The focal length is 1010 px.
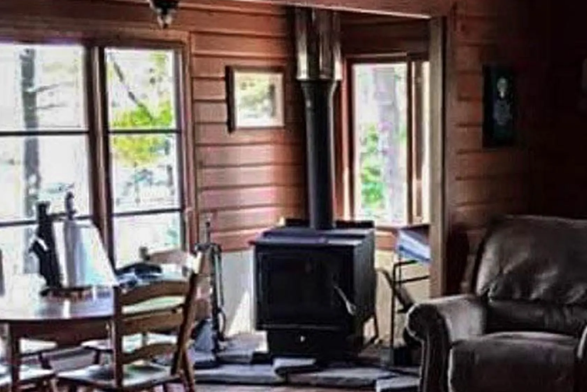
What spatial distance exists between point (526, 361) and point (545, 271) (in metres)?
0.74

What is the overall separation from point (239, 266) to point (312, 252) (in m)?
1.22

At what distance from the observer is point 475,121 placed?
5926mm

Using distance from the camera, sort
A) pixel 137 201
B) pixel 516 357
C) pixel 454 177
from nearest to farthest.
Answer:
pixel 516 357 → pixel 454 177 → pixel 137 201

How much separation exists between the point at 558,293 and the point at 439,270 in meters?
0.91

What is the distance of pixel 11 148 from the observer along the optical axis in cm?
638

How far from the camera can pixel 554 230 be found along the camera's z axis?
17.4 feet

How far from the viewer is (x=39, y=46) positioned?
6389 millimetres

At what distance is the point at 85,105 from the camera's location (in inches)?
262

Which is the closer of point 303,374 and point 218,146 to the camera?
point 303,374

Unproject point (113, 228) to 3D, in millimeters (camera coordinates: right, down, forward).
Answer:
(-1144, 218, 6790)

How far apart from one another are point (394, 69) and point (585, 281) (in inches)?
105

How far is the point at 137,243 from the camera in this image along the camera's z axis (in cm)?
694

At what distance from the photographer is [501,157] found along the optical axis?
241 inches

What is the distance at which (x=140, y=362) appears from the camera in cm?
467

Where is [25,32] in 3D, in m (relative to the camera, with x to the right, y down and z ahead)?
(-1.52, -0.93, 6.25)

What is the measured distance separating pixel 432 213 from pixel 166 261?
1.54 meters

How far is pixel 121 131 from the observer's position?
678 cm

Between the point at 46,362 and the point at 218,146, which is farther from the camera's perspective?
the point at 218,146

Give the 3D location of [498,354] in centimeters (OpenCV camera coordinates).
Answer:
(96, 75, 468)

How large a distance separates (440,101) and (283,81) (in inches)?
77.3

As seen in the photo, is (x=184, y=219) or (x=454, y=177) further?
(x=184, y=219)

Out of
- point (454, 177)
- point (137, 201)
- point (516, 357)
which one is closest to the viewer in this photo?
point (516, 357)
